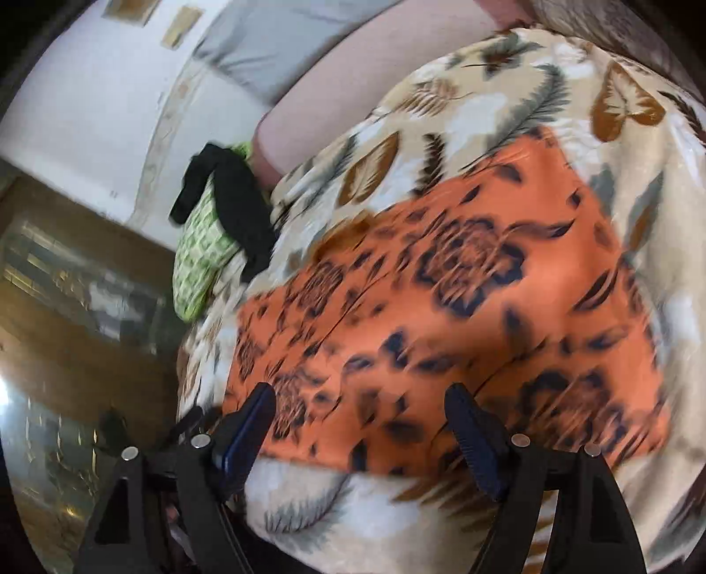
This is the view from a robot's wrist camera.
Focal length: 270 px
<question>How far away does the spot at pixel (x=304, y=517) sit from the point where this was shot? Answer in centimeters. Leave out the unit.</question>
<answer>20.7</answer>
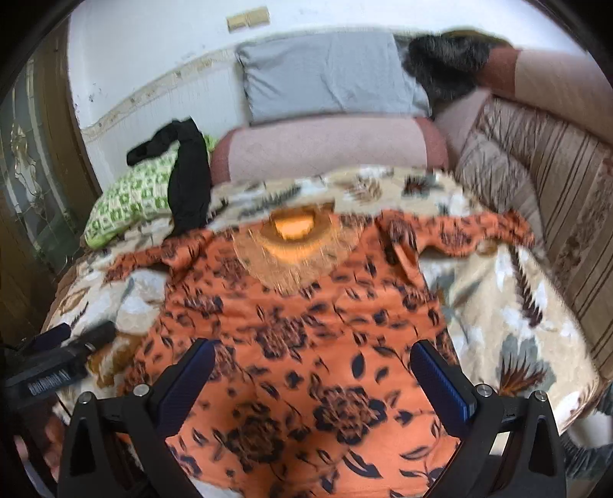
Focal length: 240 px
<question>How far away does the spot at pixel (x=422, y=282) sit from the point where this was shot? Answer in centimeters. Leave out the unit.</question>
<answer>33.4</answer>
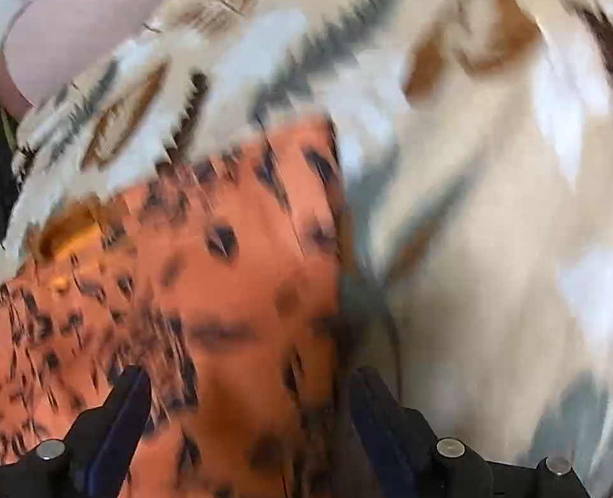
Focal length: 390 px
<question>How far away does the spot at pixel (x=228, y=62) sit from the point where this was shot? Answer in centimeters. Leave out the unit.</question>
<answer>34.9</answer>
